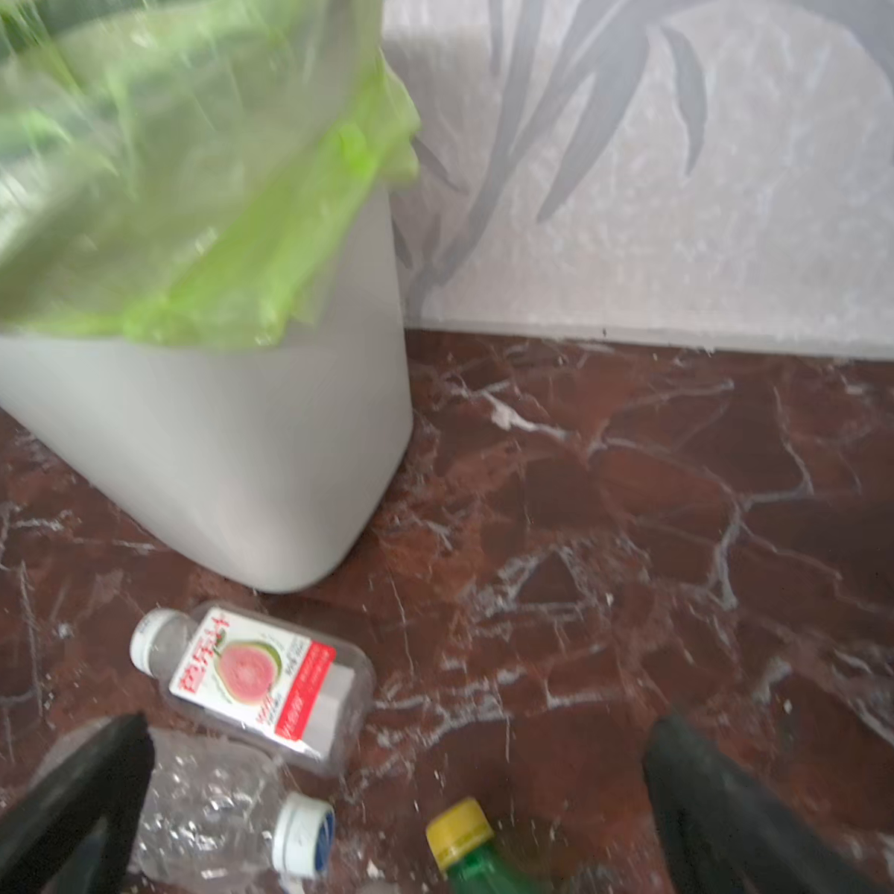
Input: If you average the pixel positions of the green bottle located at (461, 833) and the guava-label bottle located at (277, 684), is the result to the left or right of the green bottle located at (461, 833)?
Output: Left.
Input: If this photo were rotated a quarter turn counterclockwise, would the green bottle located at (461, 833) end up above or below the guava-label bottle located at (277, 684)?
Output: Above.
